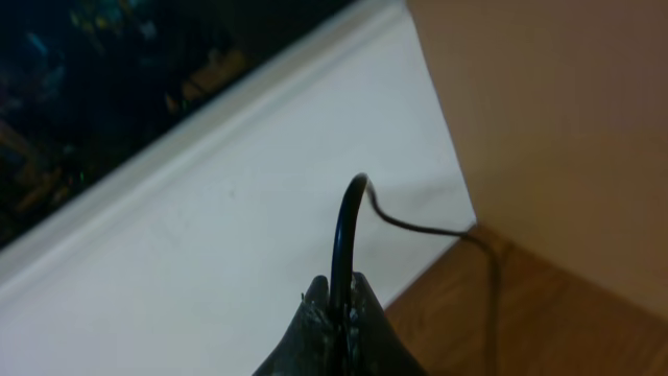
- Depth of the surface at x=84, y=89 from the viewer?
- 107.7 cm
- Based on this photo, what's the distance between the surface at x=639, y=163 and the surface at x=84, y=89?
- 135.1 cm
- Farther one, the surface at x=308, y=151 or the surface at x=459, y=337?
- the surface at x=459, y=337
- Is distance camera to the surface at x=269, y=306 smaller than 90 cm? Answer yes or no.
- yes
